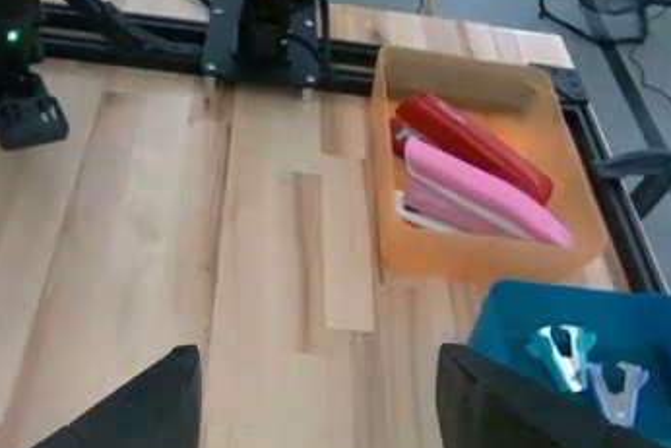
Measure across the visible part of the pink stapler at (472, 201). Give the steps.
Real size ≈ 14.4 cm
Endpoints: (410, 170), (557, 245)
Size in pixels = √((557 − 410)² + (245 − 170)²) = 165 px
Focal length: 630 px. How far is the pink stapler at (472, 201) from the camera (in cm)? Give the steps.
Distance = focal length × real size ÷ size in pixels = 630 × 14.4 ÷ 165 = 55.0 cm
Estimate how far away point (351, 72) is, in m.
0.712
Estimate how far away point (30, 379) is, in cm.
46.1
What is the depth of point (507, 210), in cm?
54.3
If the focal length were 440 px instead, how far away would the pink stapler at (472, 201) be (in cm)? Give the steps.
Distance = focal length × real size ÷ size in pixels = 440 × 14.4 ÷ 165 = 38.4 cm
